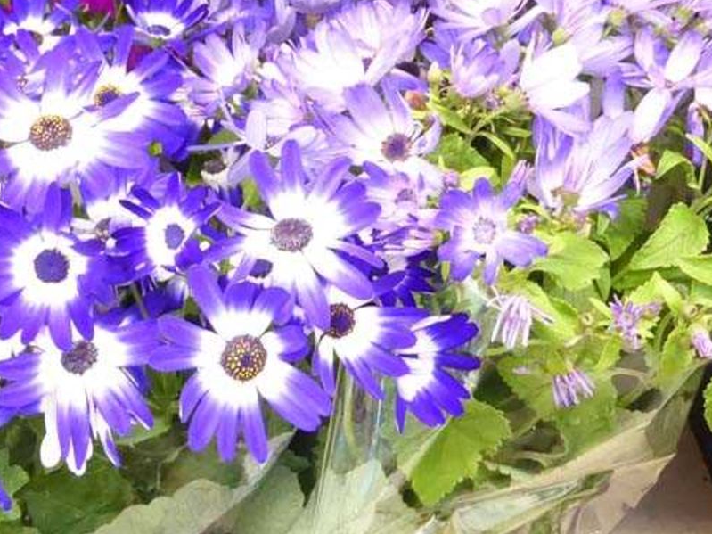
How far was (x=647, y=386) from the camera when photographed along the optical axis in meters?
0.49

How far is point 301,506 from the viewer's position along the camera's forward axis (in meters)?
0.53

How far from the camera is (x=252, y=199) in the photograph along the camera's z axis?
467 millimetres

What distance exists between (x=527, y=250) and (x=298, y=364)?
3.8 inches

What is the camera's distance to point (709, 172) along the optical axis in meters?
0.51

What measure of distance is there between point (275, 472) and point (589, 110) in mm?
195

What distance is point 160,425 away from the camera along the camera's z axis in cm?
47

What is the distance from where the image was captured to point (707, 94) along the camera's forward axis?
18.3 inches

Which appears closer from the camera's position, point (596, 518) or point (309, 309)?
point (309, 309)

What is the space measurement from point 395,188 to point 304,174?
0.10 feet

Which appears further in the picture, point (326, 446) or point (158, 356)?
point (326, 446)

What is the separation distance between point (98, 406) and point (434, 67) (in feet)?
0.55

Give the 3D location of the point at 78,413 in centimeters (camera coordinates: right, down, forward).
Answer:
(-9, 5, 41)

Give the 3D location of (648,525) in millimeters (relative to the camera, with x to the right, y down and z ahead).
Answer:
(206, 183, 913)

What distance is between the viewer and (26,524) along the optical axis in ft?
1.60

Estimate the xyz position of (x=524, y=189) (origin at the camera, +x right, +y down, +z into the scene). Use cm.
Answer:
(6, -3, 44)

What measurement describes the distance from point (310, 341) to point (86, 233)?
87mm

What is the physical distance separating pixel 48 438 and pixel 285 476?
13 centimetres

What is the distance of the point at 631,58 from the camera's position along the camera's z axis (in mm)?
522

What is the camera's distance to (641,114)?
445 millimetres

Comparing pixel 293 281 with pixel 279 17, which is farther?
pixel 279 17
